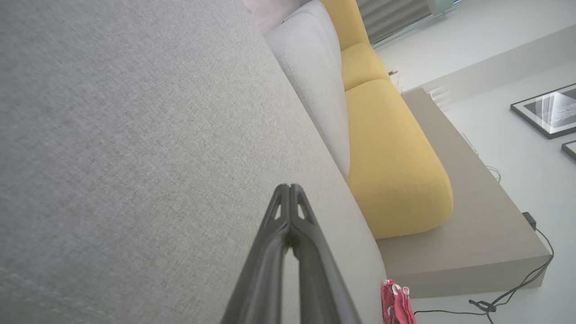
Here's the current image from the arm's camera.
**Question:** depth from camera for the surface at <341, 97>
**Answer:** 1.134 m

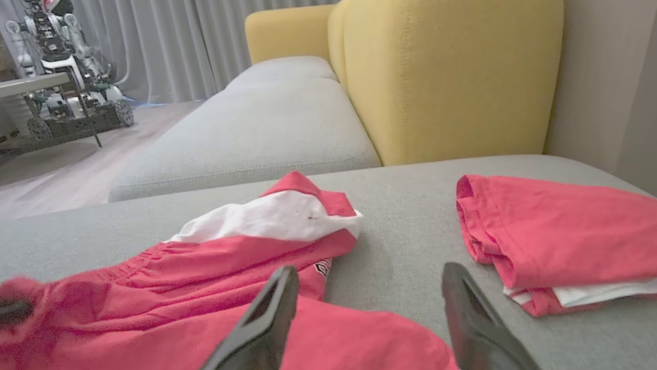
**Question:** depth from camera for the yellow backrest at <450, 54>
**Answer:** 0.618 m

